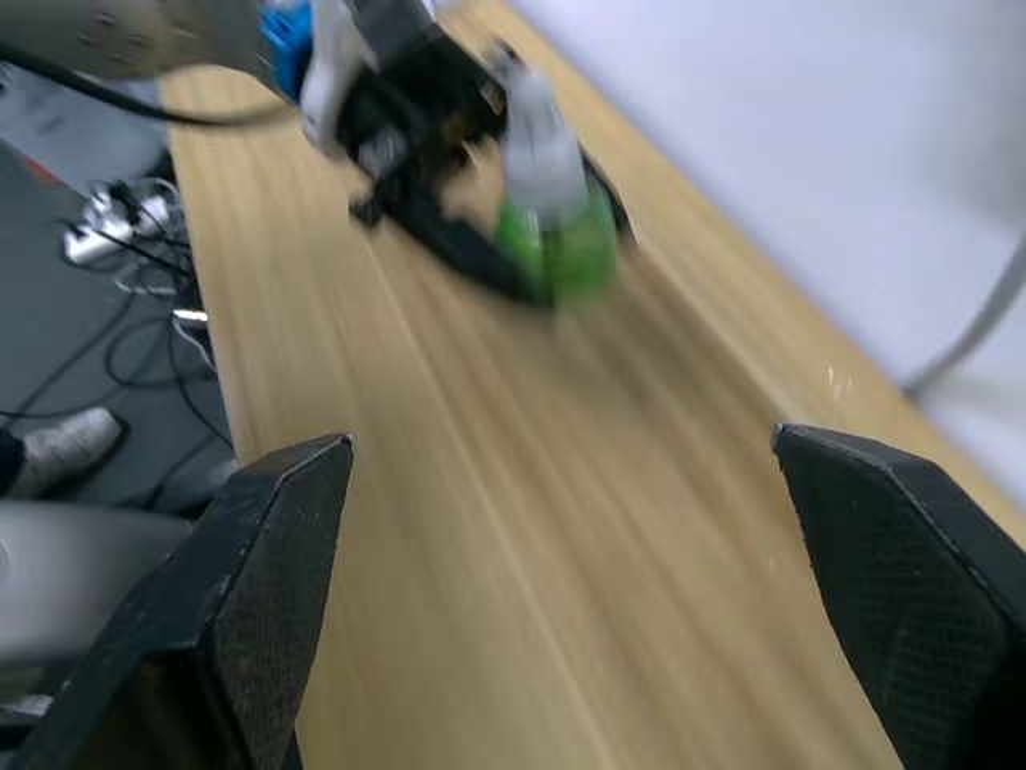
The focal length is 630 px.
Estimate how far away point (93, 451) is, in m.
1.01
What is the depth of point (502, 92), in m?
0.21
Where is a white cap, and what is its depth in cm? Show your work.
Location: (542, 164)
Endpoints: (533, 69), (549, 221)
Span in pixels = sqrt((549 - 533)**2 + (221 - 69)**2) = 153 px
Real span ~ 5.0 cm
Distance from the camera = focal length * real span / span in pixels = 630 * 5.0 / 153 = 20.6 cm
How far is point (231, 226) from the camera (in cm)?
39.7
